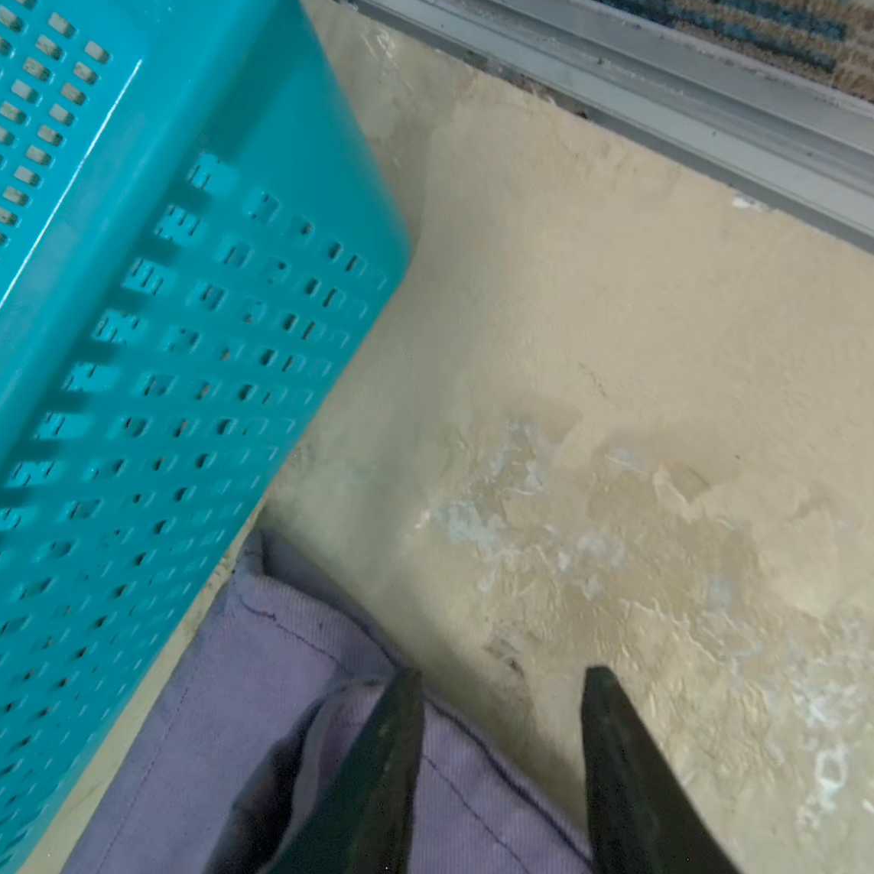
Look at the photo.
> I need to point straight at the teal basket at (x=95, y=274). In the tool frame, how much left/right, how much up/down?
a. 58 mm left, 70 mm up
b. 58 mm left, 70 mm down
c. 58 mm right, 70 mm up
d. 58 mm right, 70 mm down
a. 58 mm left, 70 mm up
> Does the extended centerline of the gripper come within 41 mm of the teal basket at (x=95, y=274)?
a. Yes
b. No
b. No
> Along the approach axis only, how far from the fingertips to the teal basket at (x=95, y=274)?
15 mm
